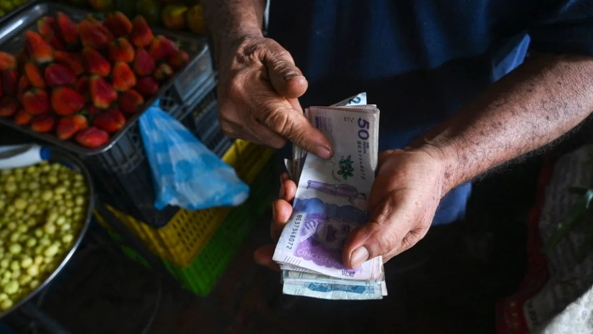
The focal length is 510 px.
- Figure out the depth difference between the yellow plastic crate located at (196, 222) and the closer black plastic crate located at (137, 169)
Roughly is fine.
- 7 inches farther.
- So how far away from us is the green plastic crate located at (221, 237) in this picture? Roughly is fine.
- Roughly 47 inches.
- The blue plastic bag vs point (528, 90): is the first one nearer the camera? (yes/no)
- No.
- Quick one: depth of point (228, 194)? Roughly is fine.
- Its depth is about 39 inches.
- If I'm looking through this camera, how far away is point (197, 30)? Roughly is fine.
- About 39 inches from the camera.
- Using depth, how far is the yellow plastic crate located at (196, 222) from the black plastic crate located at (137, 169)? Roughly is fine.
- Roughly 9 inches in a straight line.
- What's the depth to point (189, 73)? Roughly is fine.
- 37 inches.
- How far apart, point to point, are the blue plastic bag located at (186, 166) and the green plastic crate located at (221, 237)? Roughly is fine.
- Straight line: 12 inches.
